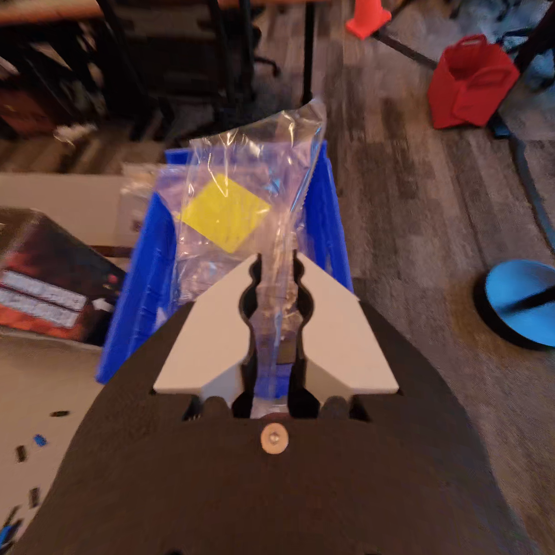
Query: Tell me the distance between the camera and the point at (514, 296). Report lengths in cm. Number only.
Result: 94.7
Query: Tell me the distance between the camera and the point at (374, 30). Report lengths in cm. Number only.
Result: 220.3
Query: Tell me the distance between the camera and the point at (490, 107). Report lengths in cm. Number only.
Result: 138.0
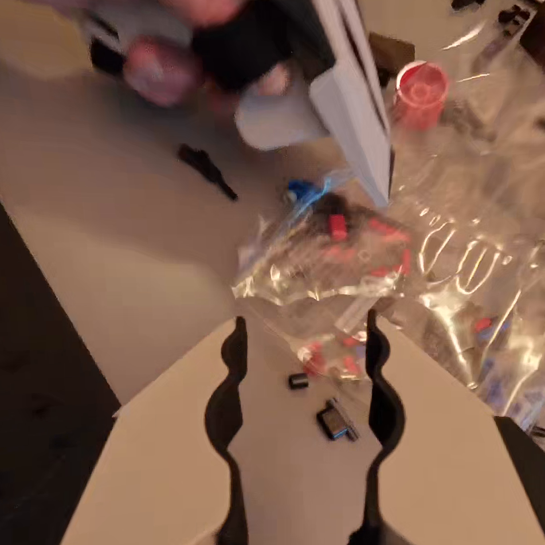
Query: Tell me the distance between the camera and the point at (256, 360). Report lengths in cm. Number only.
Result: 22.0
Query: Tell me the distance between the camera and the point at (435, 78). Report lengths in cm. Number only.
Result: 29.8
Query: Tell me the distance between the camera and the point at (418, 278). Report lengths in cm. Number only.
Result: 25.6
